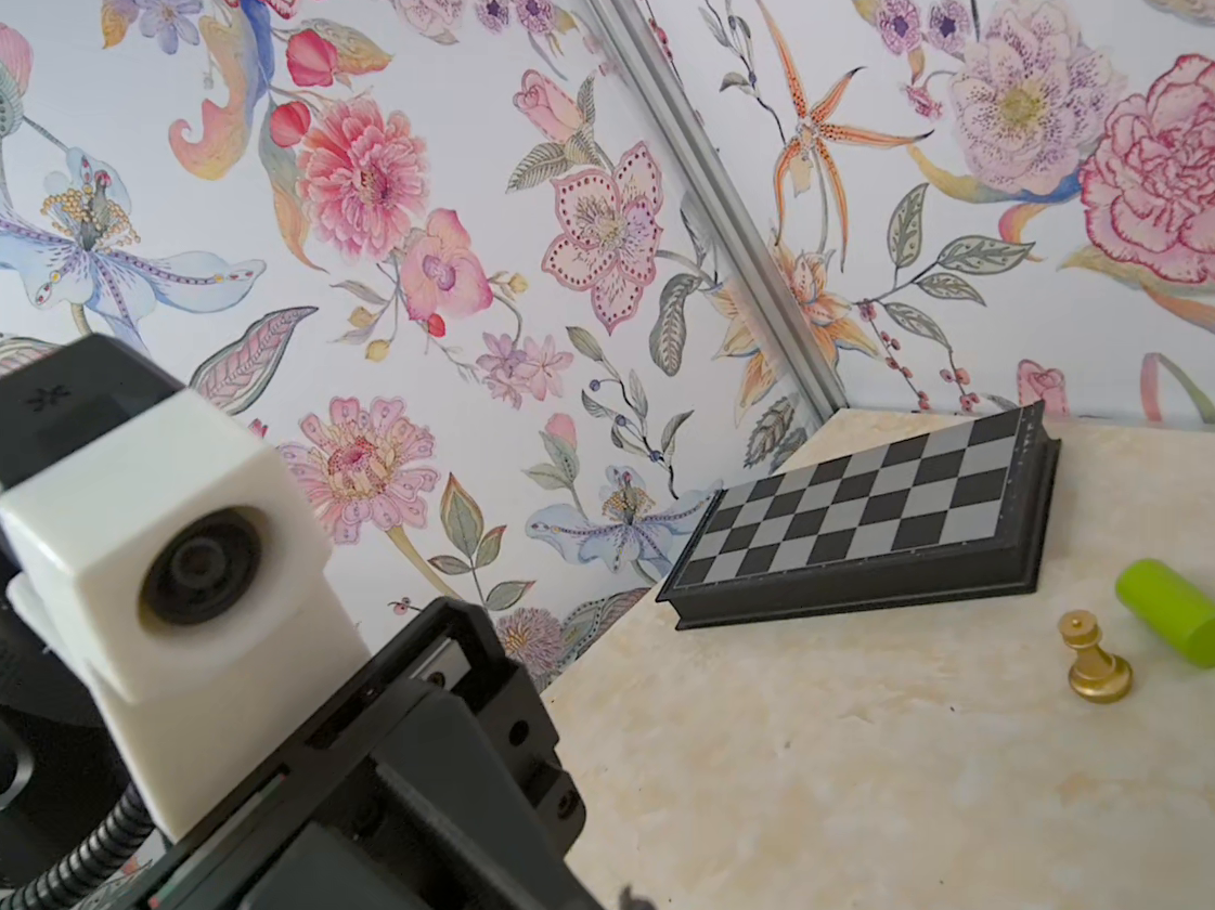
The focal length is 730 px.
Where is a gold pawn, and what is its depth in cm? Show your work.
Pixel: (1099, 677)
Edges: (1060, 620), (1117, 699)
Span in pixels = √((1117 − 1060)² + (699 − 620)²) = 97 px
Actual span ≈ 5.2 cm
Distance from the camera = focal length × actual span ÷ span in pixels = 730 × 5.2 ÷ 97 = 39.1 cm
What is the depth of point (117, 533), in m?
0.09
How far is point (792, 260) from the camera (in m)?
0.78
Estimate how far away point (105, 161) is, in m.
0.61
